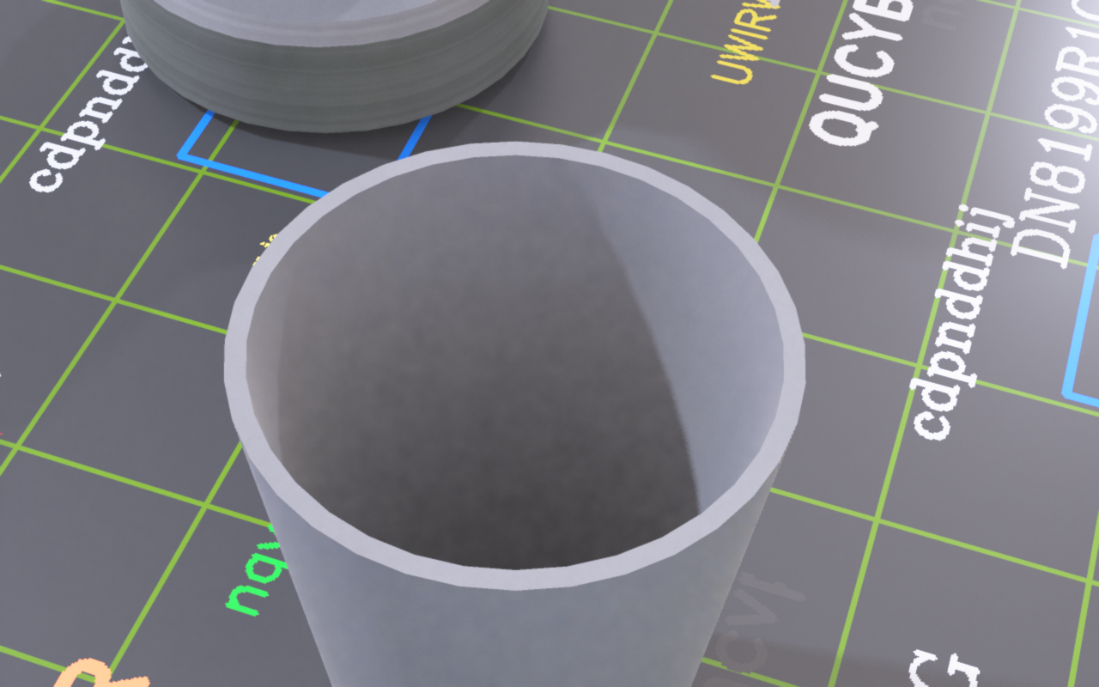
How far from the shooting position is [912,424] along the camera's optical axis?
1.261 ft

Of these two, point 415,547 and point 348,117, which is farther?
point 348,117

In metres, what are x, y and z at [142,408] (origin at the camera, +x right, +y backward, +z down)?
(-0.087, -0.382, 0.014)

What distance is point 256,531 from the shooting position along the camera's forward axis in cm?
36.3

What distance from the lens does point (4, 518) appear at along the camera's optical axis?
36.4 centimetres

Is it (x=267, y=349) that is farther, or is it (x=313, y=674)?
(x=313, y=674)

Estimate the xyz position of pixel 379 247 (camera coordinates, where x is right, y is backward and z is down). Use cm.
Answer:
(-2.6, -27.6, -1.5)

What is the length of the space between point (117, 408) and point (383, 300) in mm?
120

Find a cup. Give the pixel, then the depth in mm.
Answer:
(513, 416), 313 mm

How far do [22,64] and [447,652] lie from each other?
0.876ft

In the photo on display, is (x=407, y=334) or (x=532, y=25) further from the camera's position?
(x=532, y=25)

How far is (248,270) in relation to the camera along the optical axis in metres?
0.409

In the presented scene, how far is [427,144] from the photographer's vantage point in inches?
17.19

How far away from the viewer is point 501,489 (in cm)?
32.6

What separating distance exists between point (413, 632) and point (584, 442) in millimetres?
81

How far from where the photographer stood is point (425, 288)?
28.7 cm

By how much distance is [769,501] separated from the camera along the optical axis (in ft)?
1.216

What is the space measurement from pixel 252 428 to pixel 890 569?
0.167 meters
